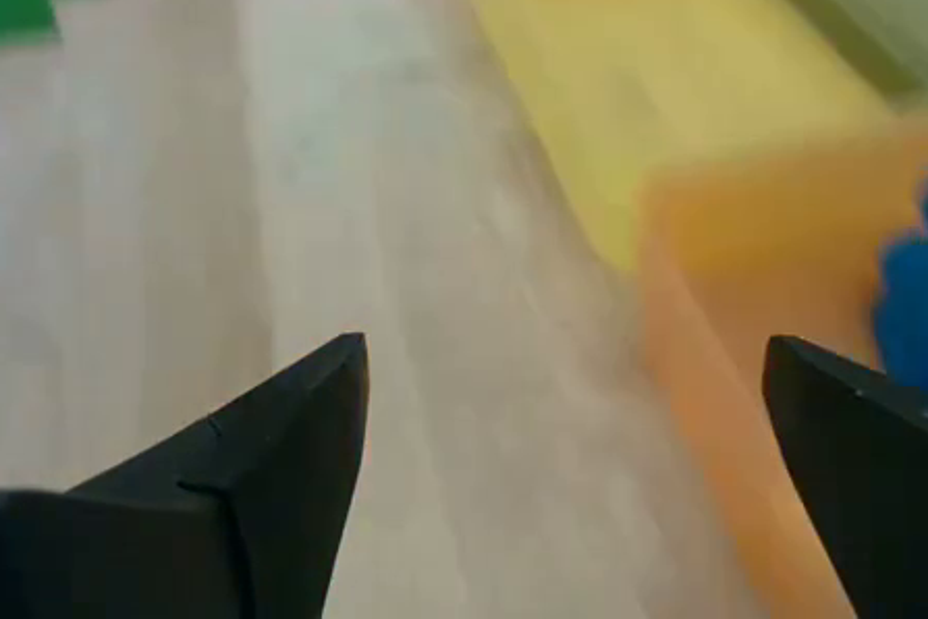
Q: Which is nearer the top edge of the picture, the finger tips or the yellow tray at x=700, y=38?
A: the yellow tray at x=700, y=38
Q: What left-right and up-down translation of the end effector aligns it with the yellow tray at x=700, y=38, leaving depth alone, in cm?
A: 9.1 to the right, 3.5 up
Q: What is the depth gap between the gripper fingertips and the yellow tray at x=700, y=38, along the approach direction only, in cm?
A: 27.5
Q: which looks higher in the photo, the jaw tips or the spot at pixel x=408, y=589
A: the jaw tips
